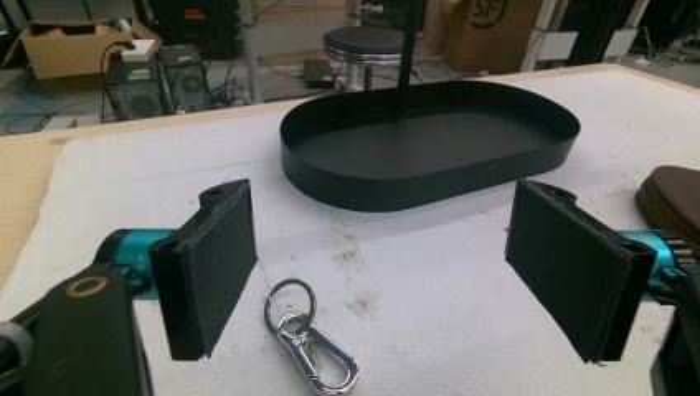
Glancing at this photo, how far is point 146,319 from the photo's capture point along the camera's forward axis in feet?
0.613

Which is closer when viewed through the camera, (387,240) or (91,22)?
(387,240)

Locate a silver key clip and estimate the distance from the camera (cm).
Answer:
(309,342), 18.2 cm

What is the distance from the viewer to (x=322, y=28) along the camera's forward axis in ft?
5.920

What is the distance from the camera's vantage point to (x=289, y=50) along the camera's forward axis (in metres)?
1.780

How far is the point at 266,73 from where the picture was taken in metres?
2.357

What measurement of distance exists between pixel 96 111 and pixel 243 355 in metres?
2.010

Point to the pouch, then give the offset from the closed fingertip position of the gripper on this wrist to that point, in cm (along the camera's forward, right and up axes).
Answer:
(672, 202), offset (13.6, 21.7, 0.5)

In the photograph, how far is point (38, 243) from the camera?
226 mm

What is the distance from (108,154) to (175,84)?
4.228 ft

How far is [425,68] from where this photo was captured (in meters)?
2.650

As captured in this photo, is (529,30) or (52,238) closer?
(52,238)

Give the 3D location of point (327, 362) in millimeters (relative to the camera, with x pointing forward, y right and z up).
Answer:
(174, -11, -80)

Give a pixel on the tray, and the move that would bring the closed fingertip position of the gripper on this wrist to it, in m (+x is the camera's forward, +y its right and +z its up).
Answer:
(430, 175), offset (0.146, 0.048, 0.024)

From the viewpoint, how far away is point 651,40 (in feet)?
10.554

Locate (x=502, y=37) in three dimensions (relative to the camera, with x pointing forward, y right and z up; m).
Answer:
(2.480, 1.060, 1.122)

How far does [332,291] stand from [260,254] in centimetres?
5.4

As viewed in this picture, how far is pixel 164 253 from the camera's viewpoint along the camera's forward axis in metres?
0.067

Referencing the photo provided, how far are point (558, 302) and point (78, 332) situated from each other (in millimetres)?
95

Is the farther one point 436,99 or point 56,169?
point 436,99
